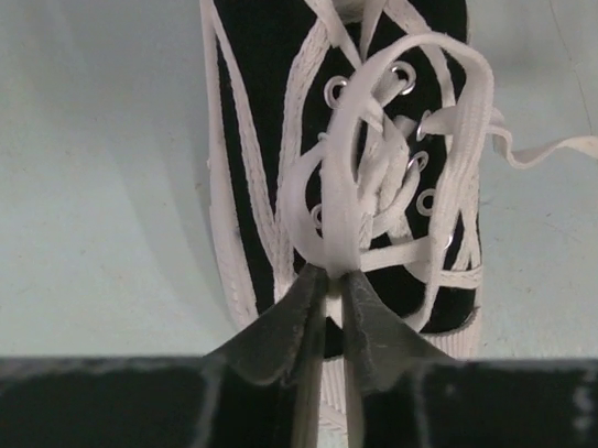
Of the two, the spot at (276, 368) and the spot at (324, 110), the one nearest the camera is the spot at (276, 368).
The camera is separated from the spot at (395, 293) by sixteen centimetres.
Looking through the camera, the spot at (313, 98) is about twelve centimetres away.
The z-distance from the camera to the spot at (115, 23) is seventeen centimetres.
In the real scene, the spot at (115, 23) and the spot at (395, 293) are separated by thirteen centimetres, point to point.
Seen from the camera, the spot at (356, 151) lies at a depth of thirteen centimetres.
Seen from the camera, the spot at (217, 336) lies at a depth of twenty centimetres.
